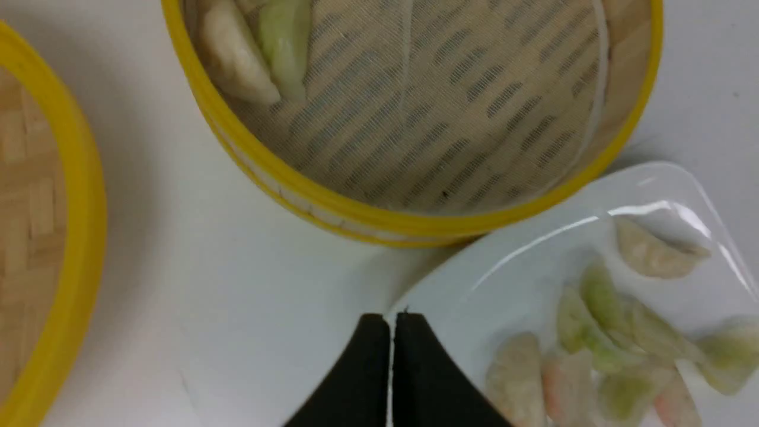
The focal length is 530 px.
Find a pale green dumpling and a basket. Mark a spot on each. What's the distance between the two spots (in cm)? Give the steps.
Pale green dumpling: at (275, 31), depth ≈ 29.2 cm
Basket: at (51, 177), depth ≈ 23.1 cm
Gap in the image plane ≈ 11.9 cm
Depth gap = 29.2 - 23.1 = 6.1 cm
Distance = sqrt(gap in the image plane^2 + depth gap^2) = sqrt(11.9^2 + 6.1^2) = 13.4 cm
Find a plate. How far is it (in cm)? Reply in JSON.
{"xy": [486, 298], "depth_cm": 30.6}
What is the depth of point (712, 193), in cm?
35.8
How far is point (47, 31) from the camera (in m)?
0.290
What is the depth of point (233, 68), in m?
0.280
